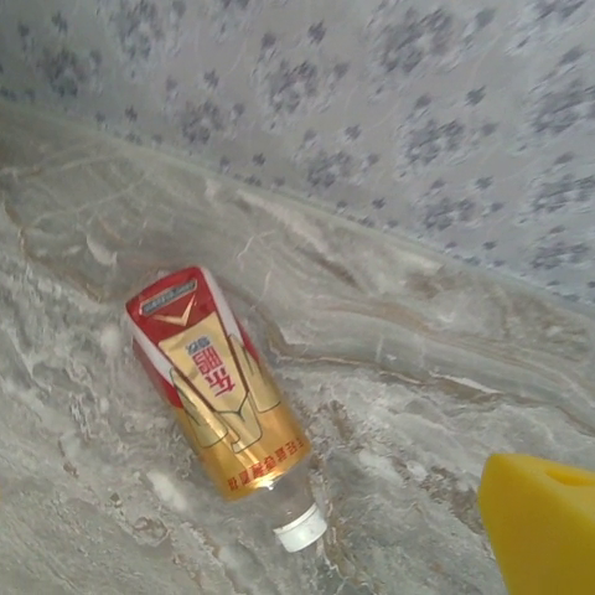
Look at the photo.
**Which way should the bottle at pixel 196,353 slide to reach the farther side edge of the photo, left or right?
(a) left (b) right**
b

**If someone viewed this photo upside down, would the bottle at pixel 196,353 look lower than the white cap at pixel 310,526 to them?
(a) yes (b) no**
a

**Is the white cap at pixel 310,526 the wrong answer to 'which is more to the left in this image, the white cap at pixel 310,526 or the bottle at pixel 196,353?'
(a) no (b) yes**
b

